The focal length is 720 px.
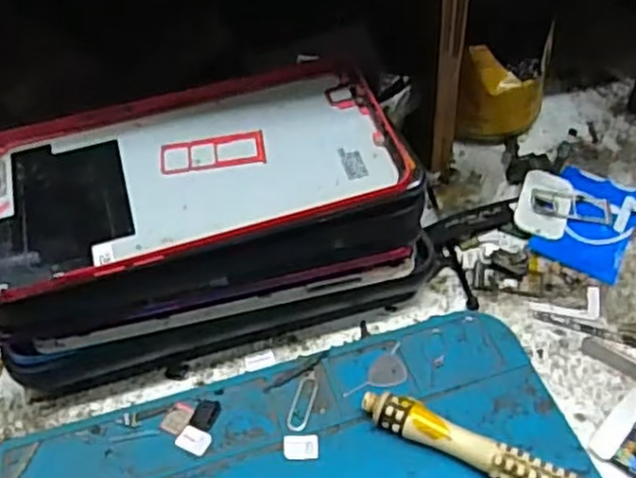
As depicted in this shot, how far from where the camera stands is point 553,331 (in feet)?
0.993

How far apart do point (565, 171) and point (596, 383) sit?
4.60 inches

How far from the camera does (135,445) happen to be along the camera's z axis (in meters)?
0.277

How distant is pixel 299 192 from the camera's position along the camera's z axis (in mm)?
254

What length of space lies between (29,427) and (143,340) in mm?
57

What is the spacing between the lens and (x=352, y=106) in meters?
0.280

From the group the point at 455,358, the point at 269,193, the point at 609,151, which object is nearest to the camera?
the point at 269,193

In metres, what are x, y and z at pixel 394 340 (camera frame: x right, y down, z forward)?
(0.032, 0.042, 0.302)

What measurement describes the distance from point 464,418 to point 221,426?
0.303ft

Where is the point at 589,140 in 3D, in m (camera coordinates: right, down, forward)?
(0.147, -0.053, 0.387)

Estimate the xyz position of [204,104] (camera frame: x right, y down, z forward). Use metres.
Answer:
(-0.045, -0.053, 0.285)

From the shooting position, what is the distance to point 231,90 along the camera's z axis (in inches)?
11.43

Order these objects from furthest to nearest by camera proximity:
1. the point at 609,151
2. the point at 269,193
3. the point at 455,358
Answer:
the point at 609,151 > the point at 455,358 > the point at 269,193

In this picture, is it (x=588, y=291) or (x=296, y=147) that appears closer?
(x=296, y=147)

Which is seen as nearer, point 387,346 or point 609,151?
point 387,346

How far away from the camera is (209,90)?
289 mm

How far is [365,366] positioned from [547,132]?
0.600 ft

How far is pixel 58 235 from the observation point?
248mm

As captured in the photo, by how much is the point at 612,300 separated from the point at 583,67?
175 millimetres

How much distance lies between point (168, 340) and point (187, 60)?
0.143 meters

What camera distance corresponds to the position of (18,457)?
27.5cm

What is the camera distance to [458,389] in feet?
0.932

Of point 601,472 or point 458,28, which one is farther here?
point 458,28
